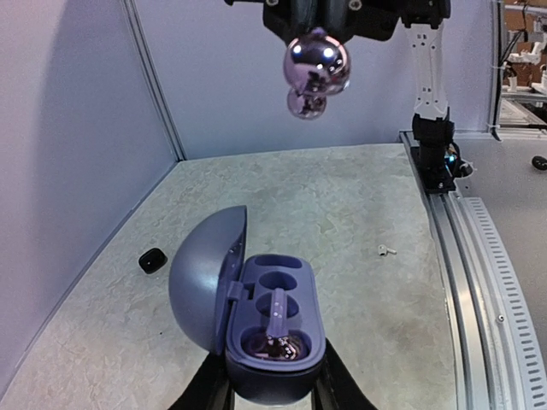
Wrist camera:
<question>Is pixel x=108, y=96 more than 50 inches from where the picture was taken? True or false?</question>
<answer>False</answer>
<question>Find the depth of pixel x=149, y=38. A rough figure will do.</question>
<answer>The depth is 0.77 meters.</answer>
